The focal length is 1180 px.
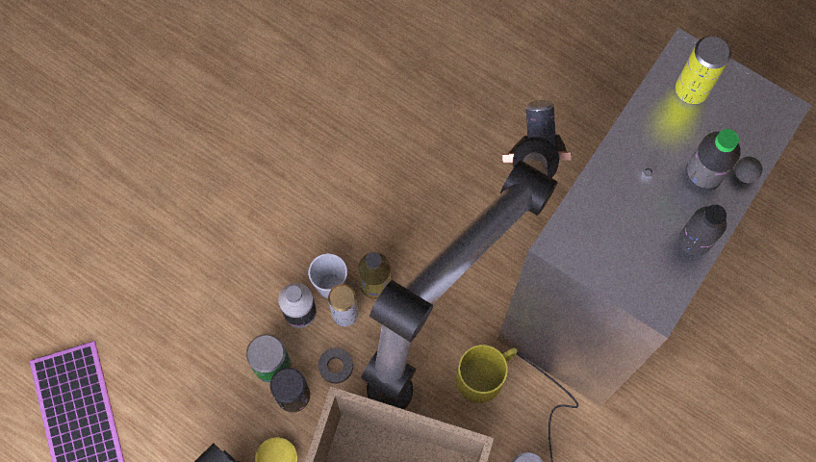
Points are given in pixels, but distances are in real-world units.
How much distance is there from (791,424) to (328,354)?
35.69 inches

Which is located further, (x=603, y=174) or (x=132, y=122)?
(x=132, y=122)

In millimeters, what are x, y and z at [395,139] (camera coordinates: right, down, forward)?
(-27, -192, 2452)

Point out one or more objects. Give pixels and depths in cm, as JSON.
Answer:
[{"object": "can", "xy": [344, 305], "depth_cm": 220.5}]

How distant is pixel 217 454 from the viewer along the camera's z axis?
5.812ft

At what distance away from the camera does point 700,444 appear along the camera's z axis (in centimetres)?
226.2

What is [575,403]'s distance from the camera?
7.497 ft

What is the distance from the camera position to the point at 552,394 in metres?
2.291

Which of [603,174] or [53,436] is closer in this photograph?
[603,174]

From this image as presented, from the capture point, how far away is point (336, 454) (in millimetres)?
2251

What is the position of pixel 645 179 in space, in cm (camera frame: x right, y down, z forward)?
(35.8, -7.8, 177.4)

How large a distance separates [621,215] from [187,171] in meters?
1.030

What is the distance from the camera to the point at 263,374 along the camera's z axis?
2.217 m

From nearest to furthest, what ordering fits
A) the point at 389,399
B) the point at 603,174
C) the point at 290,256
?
the point at 603,174 < the point at 389,399 < the point at 290,256

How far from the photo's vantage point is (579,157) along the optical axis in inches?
96.11

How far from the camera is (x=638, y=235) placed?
1747 mm

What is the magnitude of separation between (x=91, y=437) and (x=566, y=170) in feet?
3.550

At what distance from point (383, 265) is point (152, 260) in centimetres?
49.4
